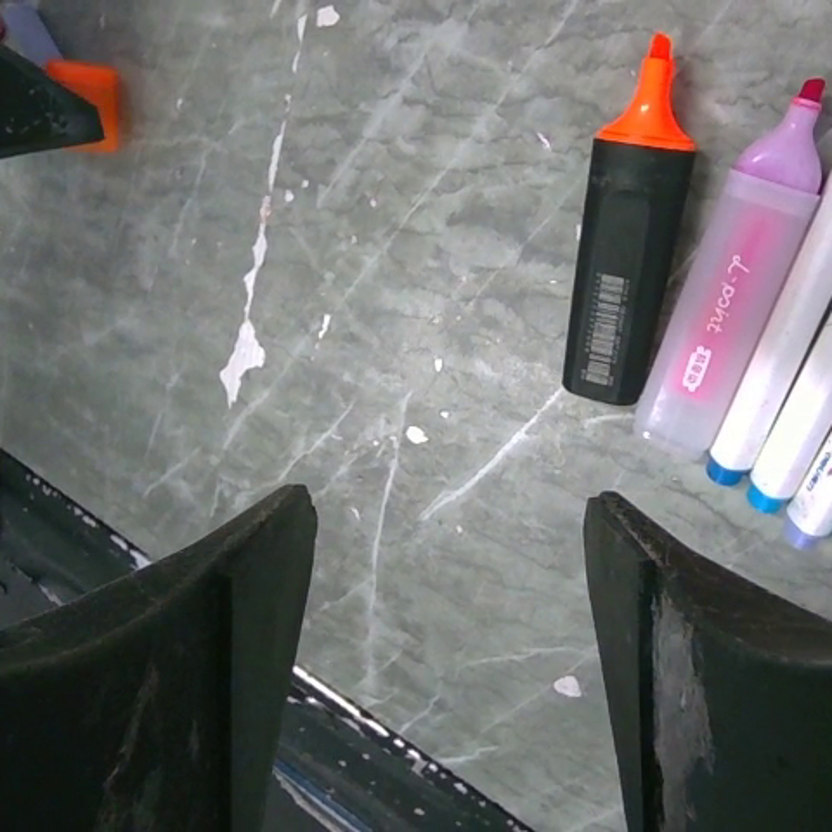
Operator: width of the pink highlighter at (735,295)?
Robot: 2.3 centimeters
Operator: What is the maximum extent of the pink highlighter at (735,295)?
A: 9.9 centimeters
B: 13.9 centimeters
C: 19.5 centimeters
Robot: A
Operator: depth of the pink highlighter at (735,295)
A: 19.6 centimeters
B: 153.5 centimeters
C: 39.0 centimeters
D: 77.3 centimeters
Robot: A
Operator: i need the depth for the black orange-tipped highlighter at (628,260)
A: 11.1 centimeters
B: 20.6 centimeters
Robot: B
